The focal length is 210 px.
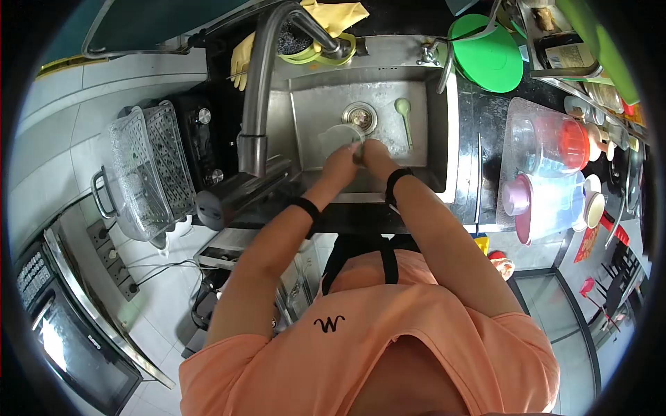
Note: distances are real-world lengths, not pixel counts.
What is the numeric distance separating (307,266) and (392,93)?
1.146 metres

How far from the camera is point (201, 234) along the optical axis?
0.935 meters

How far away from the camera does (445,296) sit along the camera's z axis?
0.720 feet

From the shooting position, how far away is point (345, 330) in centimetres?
21.1

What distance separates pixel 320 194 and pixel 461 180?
335mm

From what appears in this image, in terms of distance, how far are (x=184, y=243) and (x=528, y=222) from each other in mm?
1245

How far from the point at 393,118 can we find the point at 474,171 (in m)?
0.290

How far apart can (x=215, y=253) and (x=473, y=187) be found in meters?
1.146

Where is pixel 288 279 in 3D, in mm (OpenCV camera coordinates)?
(-246, 399, 1134)

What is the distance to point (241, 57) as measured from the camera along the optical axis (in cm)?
39.9

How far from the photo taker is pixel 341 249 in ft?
2.228

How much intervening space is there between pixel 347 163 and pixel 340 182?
53 millimetres

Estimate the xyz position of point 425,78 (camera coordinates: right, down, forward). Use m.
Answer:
(0.265, -0.368, 0.479)

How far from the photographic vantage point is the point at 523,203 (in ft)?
1.022

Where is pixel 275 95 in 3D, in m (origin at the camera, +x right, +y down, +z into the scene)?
(-0.162, -0.320, 0.529)

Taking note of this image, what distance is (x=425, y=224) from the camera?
13.11 inches

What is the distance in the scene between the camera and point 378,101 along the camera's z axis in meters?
0.569

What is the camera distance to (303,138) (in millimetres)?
675
